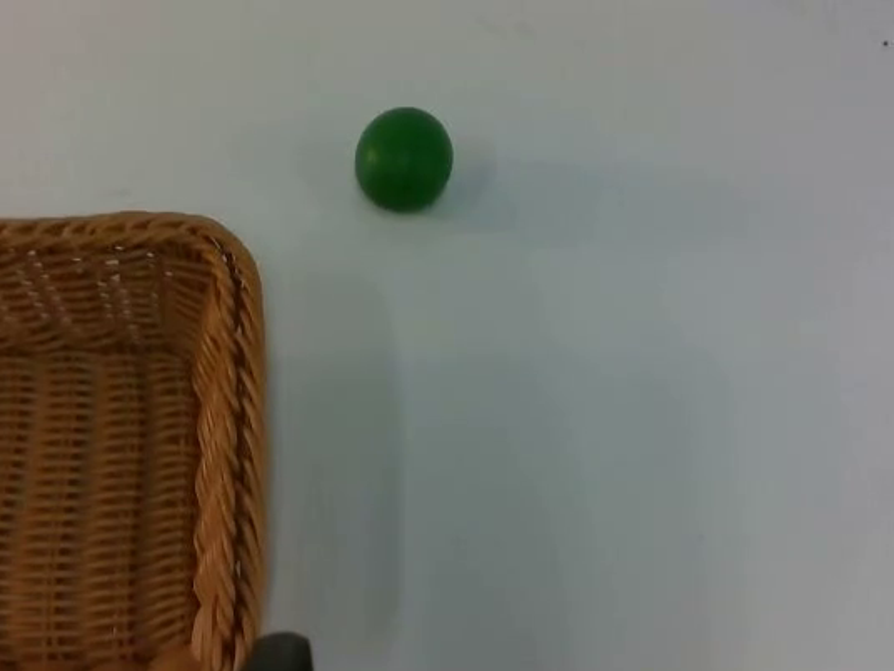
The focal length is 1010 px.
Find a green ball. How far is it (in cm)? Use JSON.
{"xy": [402, 166], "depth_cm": 43.2}
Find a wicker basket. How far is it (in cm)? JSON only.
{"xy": [47, 383], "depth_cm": 41.8}
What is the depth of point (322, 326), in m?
0.441
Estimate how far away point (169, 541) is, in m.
0.389
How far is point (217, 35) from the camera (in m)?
0.509
